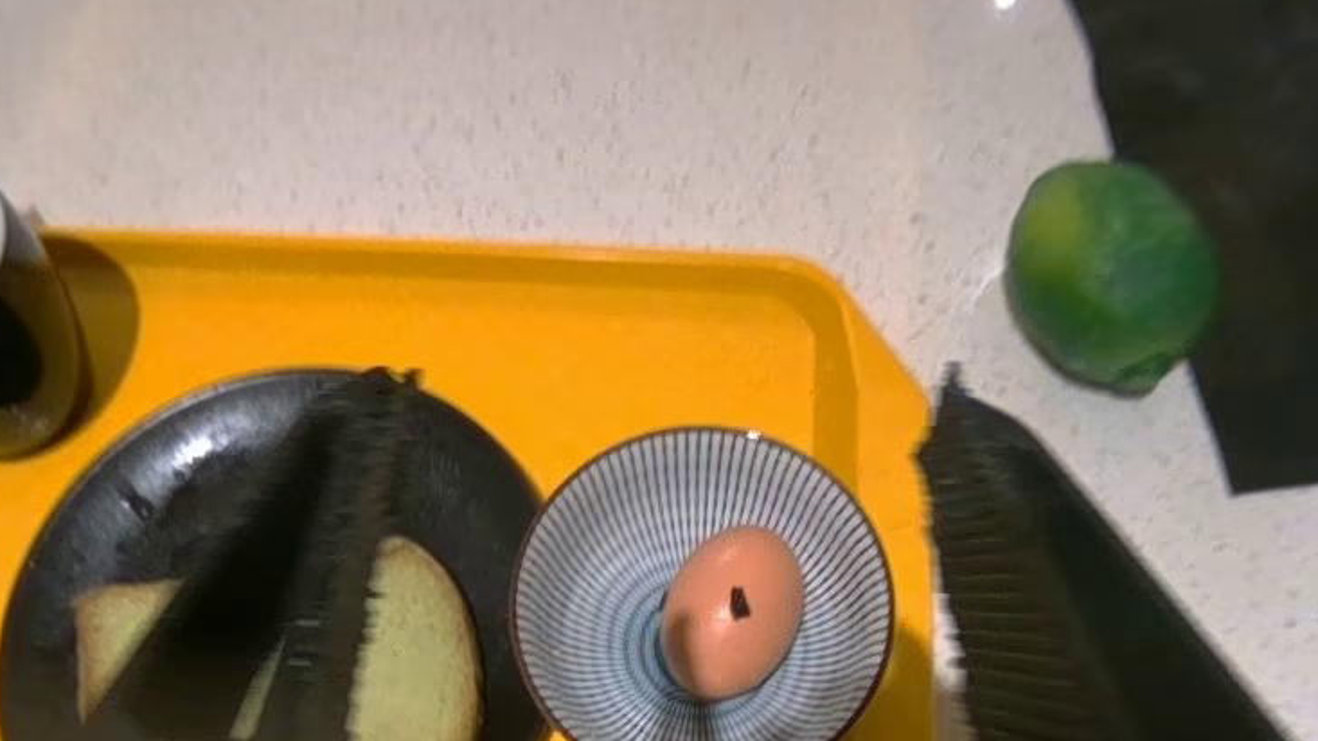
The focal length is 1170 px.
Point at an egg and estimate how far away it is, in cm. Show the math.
Pixel: (736, 592)
Edge pixels: (691, 693), (772, 532)
Span in the image = sqrt((772 - 691)^2 + (693 - 532)^2) = 180 px
Actual span: about 5.6 cm
Depth = focal length * actual span / span in the image = 1170 * 5.6 / 180 = 36.4 cm
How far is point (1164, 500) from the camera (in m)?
0.41
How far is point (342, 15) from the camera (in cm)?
53.7
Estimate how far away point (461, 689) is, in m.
0.38
